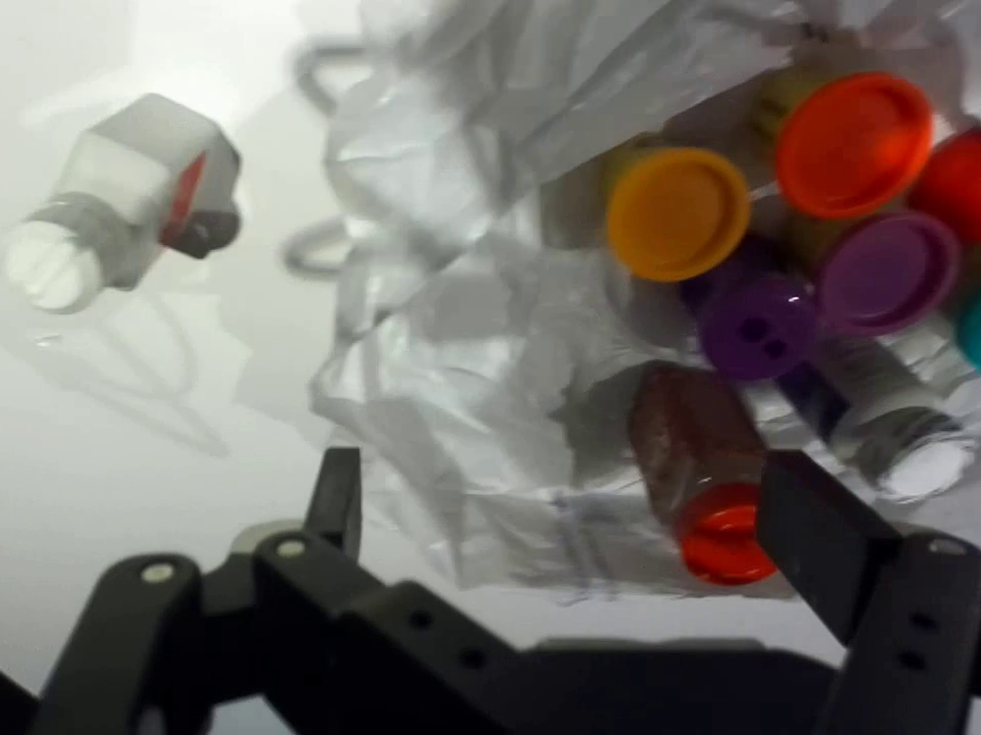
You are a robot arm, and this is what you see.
If the robot collected items in top-down order as shown in the photo, which of the red-capped spice jar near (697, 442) or the white bottle near (138, 200) would be collected later?
=> the red-capped spice jar
From the middle of the image, which direction, right or left, should a sideways sweep go so that it meets the dark purple container near (751, 307) on its way to the border?
=> right
If you edit the photo so the white bottle near (138, 200) and the red-capped spice jar trade places, would the red-capped spice jar then be on the right or left of the white bottle near (138, 200)?
=> left
If y coordinates were measured upward from the bottom edge of the photo, which of the red-capped spice jar or the white bottle near (138, 200) would have the larger y?
=> the white bottle
If a scanner moves across this frame left to right, which of the red-capped spice jar or the white bottle near (138, 200) gets scanned earlier?
=> the white bottle
